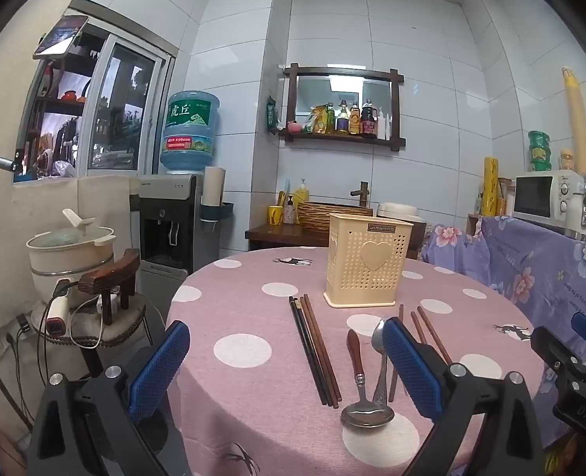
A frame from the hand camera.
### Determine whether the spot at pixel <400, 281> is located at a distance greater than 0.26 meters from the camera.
yes

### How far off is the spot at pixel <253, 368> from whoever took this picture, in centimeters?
23.1

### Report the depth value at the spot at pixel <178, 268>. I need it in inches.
38.1

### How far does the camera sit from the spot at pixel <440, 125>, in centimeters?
121.6

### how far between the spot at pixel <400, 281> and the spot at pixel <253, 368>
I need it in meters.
0.453

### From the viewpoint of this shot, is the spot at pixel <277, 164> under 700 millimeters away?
no

